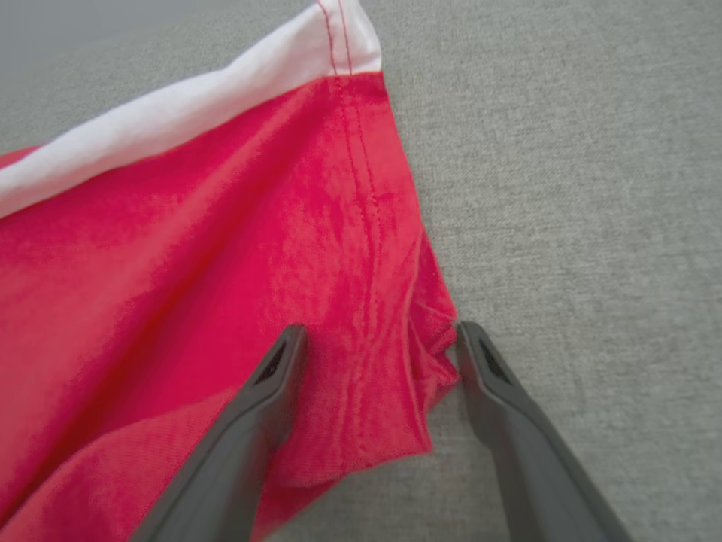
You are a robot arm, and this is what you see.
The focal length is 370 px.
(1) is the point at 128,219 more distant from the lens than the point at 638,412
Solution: Yes.
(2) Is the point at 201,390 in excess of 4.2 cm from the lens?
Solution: Yes.
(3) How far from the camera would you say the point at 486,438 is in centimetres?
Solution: Roughly 7.7 cm.
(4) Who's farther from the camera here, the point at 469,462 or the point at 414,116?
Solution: The point at 414,116.
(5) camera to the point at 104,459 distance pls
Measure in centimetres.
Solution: Roughly 9.7 cm.
